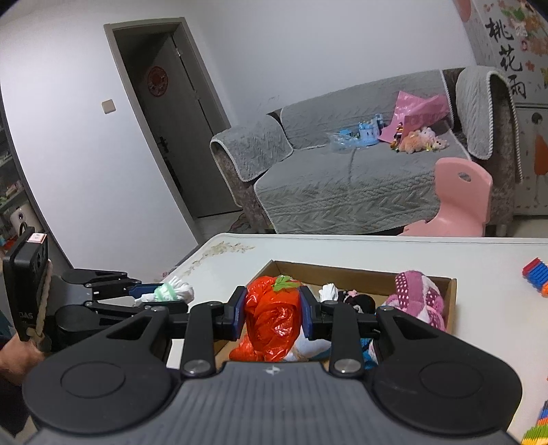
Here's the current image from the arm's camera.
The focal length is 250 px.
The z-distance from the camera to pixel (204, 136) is 2134 mm.
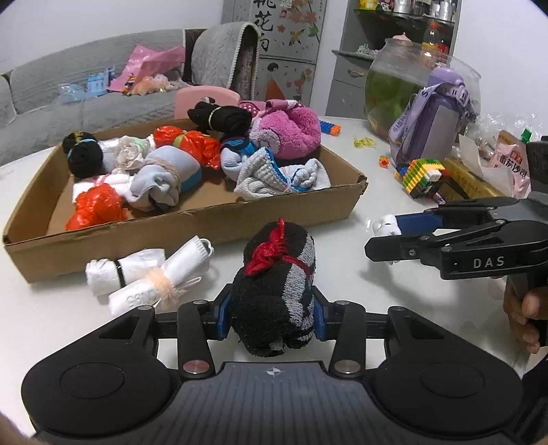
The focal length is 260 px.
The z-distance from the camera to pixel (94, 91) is 930 mm.
